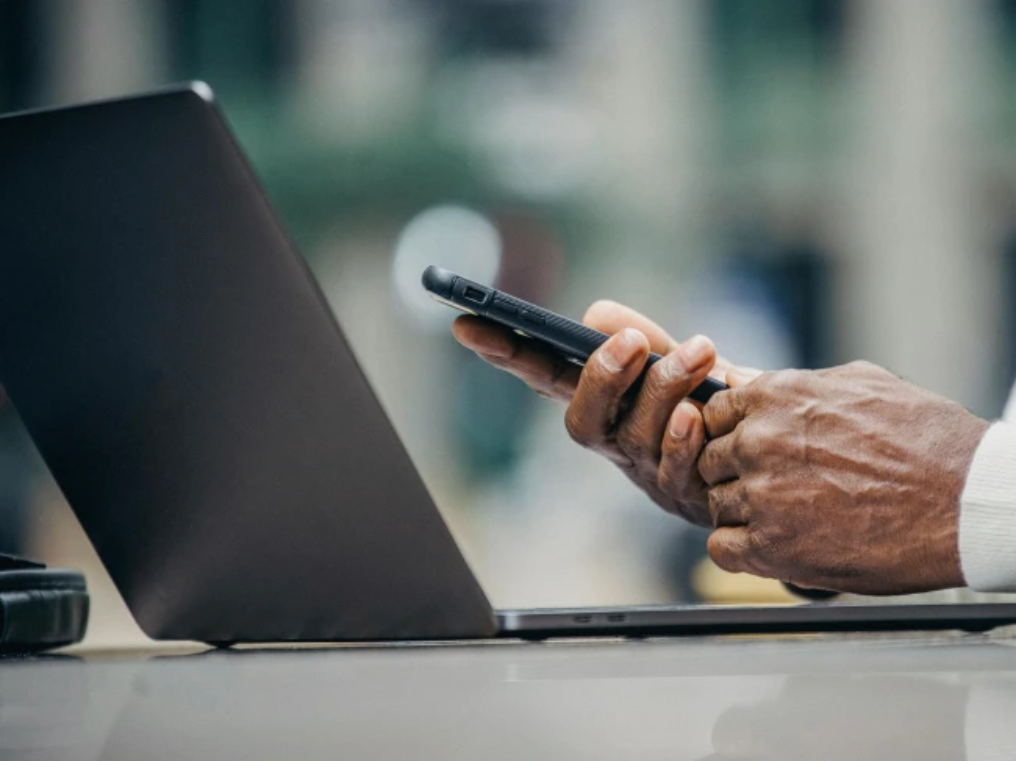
* **the black phone case at [533, 322] distance from the spot at [879, 394]:** 15.9 centimetres
* **the spot at [157, 486] to the spot at [763, 411] straight line:** 27.3 centimetres
* **the black phone case at [533, 322] camera range:** 67.4 centimetres
* **depth to the spot at [897, 427]:** 67.2 centimetres
